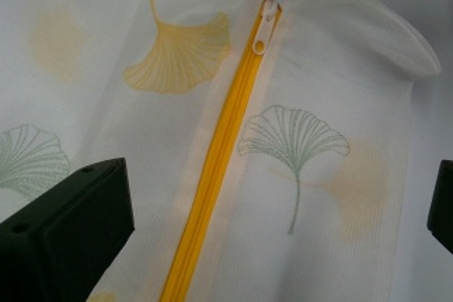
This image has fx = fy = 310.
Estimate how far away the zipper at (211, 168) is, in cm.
15.5
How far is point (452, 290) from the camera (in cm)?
14.6
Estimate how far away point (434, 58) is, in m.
0.196
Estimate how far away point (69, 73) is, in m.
0.164
